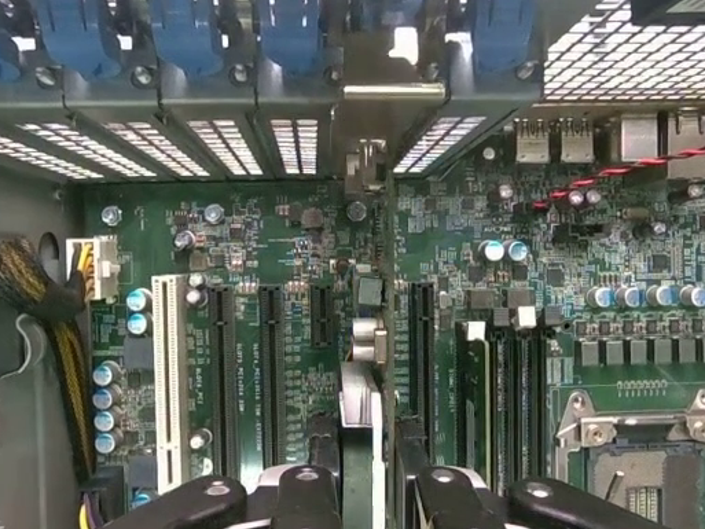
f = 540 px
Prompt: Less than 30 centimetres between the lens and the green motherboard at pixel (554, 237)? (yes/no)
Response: yes

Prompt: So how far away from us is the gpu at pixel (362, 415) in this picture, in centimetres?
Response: 14.0

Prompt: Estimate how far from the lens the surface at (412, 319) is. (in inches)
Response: 8.8

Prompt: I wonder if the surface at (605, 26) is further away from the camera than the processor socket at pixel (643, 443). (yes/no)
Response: no

